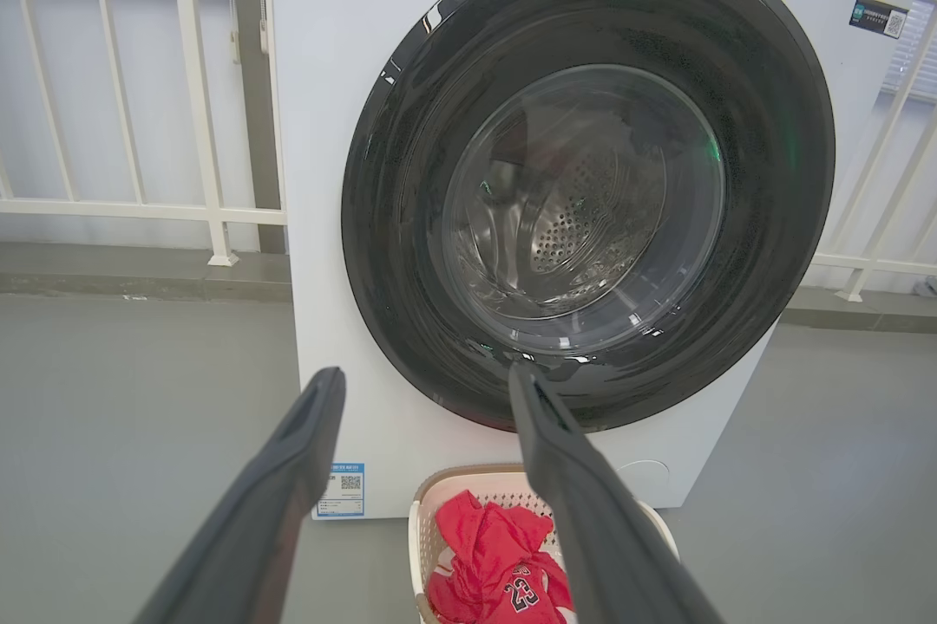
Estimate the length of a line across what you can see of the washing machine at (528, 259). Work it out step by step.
Actual size ≈ 51.0 cm
Endpoints: (291, 259), (809, 259)
Size in pixels = 809 − 291 = 518 px
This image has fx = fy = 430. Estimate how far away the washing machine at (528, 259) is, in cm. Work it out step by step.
Depth = focal length × actual size / size in pixels = 430 × 51.0 / 518 = 42.3 cm
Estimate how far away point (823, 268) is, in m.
1.40
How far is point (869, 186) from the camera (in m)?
1.27
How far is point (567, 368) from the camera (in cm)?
48.6
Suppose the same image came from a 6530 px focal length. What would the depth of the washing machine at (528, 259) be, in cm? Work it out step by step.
Depth = focal length × actual size / size in pixels = 6530 × 51.0 / 518 = 642.9 cm
